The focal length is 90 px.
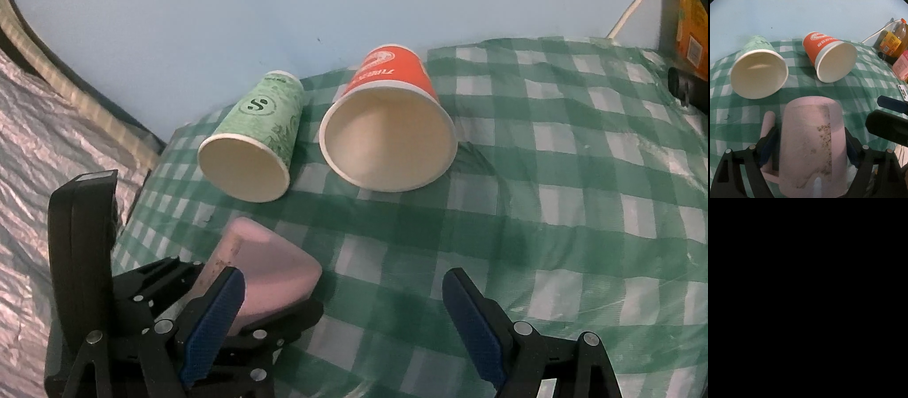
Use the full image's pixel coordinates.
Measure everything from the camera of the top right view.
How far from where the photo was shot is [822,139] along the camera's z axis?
0.213ft

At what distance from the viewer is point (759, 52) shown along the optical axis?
0.085m

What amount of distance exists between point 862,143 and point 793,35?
334 millimetres

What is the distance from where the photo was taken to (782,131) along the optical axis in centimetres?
7.9

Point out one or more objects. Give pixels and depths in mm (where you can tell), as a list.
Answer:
- pink package (905, 65)
- green paper cup (757, 71)
- pink mug (812, 137): 65 mm
- orange paper cup (832, 56): 136 mm
- phone (903, 91)

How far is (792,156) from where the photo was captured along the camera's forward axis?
6.1 centimetres

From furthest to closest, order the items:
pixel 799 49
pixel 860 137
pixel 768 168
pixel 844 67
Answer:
pixel 799 49, pixel 844 67, pixel 860 137, pixel 768 168

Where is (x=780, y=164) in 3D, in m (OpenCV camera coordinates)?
(-0.024, 0.055, 0.062)

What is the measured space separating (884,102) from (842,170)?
123 mm

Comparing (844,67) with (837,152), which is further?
(844,67)

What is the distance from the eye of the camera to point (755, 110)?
13.5 cm

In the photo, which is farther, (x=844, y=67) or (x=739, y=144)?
(x=844, y=67)

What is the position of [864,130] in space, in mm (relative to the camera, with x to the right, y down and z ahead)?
(101, 58, 143)

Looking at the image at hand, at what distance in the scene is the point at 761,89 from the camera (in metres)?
0.142

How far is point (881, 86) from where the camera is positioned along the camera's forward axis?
8.17 inches

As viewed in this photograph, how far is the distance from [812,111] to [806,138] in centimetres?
2.3

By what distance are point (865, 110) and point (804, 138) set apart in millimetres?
154

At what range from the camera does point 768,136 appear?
8.8 centimetres
